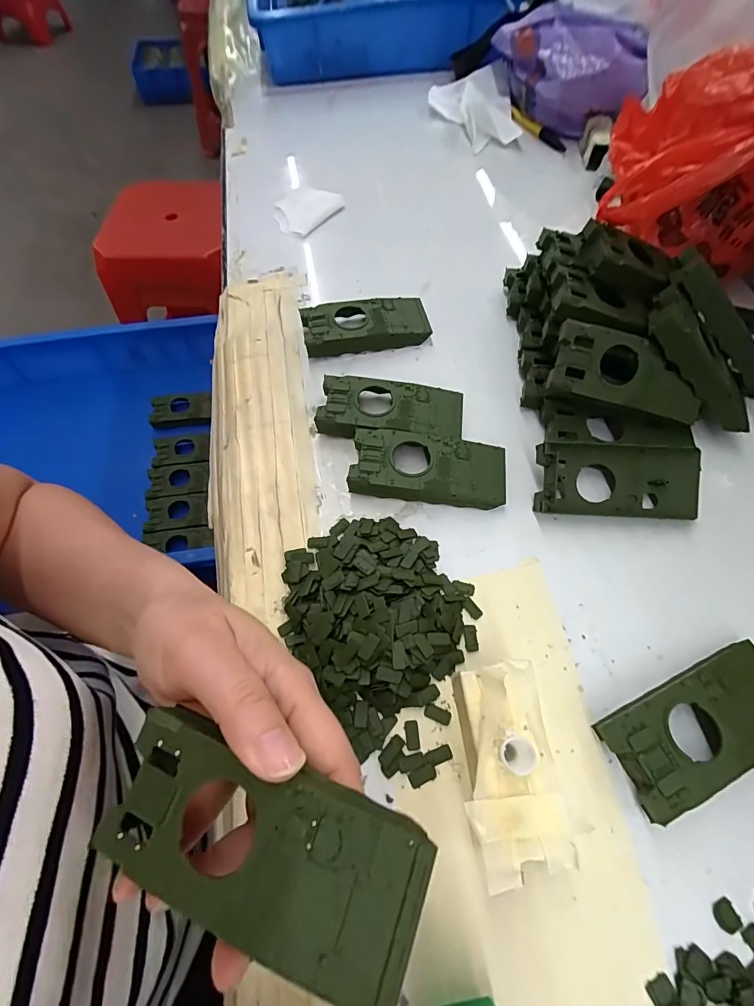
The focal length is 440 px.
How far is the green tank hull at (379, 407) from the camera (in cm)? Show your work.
Opposite edges: (316, 409), (462, 413)
Physical size ≈ 10.9 cm
Size in pixels = √((462 - 316)² + (413 - 409)²) = 146 px
Distance from the camera = focal length · physical size / size in pixels = 440 · 10.9 / 146 = 32.8 cm
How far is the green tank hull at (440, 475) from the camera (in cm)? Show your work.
Opposite edges: (351, 465), (506, 484)
Physical size ≈ 10.8 cm
Size in pixels = √((506 - 351)² + (484 - 465)²) = 156 px
Distance from the camera = focal length · physical size / size in pixels = 440 · 10.8 / 156 = 30.5 cm
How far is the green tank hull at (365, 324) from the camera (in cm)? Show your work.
Opposite edges: (303, 334), (428, 319)
Physical size ≈ 10.6 cm
Size in pixels = √((428 - 303)² + (334 - 319)²) = 126 px
Distance from the camera = focal length · physical size / size in pixels = 440 · 10.6 / 126 = 37.0 cm
